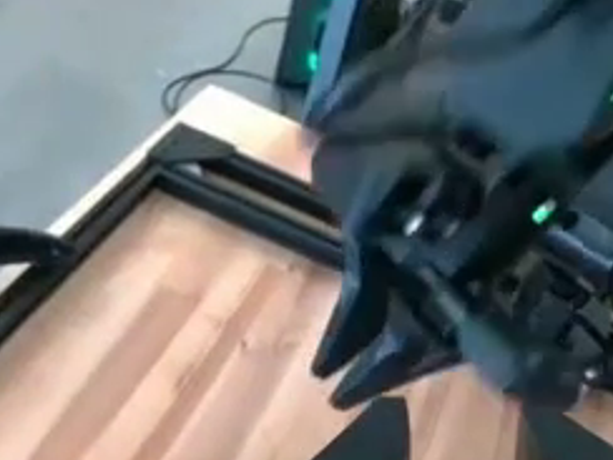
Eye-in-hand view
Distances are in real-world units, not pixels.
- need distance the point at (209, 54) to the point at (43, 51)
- 49.1 cm
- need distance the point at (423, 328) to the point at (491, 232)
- 5.0 cm
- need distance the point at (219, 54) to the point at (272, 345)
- 213.9 cm
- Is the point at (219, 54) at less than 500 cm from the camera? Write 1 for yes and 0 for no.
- 1
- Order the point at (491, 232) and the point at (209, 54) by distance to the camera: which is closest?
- the point at (491, 232)
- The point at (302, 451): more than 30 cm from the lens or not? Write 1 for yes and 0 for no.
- 1
